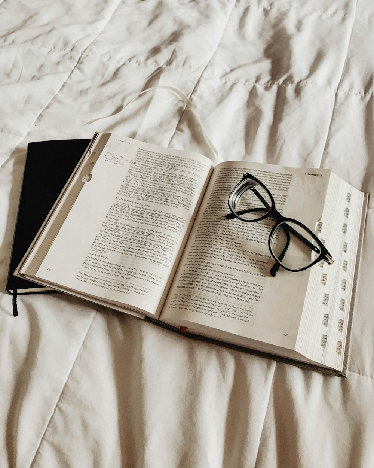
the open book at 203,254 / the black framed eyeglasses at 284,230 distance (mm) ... 89
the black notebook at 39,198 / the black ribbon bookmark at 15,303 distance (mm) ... 134
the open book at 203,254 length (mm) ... 328
